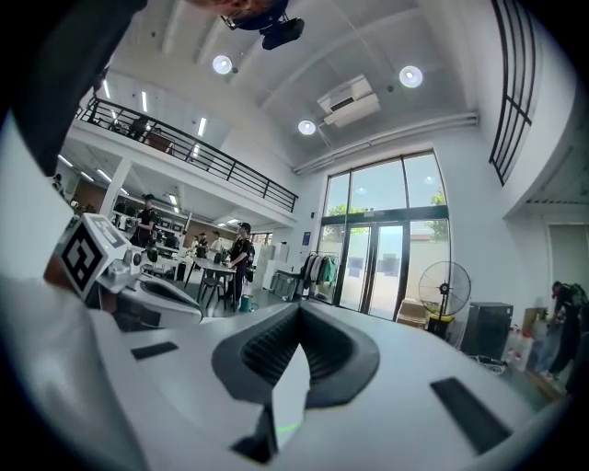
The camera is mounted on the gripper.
> Give me the depth of pixel [283, 188].
(A) 8.0 feet
(B) 17.4 feet
(C) 3.7 feet
B
> Give me the depth of pixel [319, 113].
(A) 26.7 feet
(B) 54.0 feet
(C) 13.2 feet
C
> Give me the depth of pixel [336, 161].
(A) 3.9 feet
(B) 7.9 feet
(C) 15.9 feet
(D) 31.9 feet
C
> Give me the depth of pixel [387, 285].
(A) 15.3 feet
(B) 3.9 feet
(C) 6.1 feet
(D) 9.7 feet
D
> Give me the depth of pixel [418, 246].
(A) 17.3 feet
(B) 4.5 feet
(C) 8.8 feet
C
> Give me the depth of pixel [243, 199].
(A) 6.6 feet
(B) 13.3 feet
B
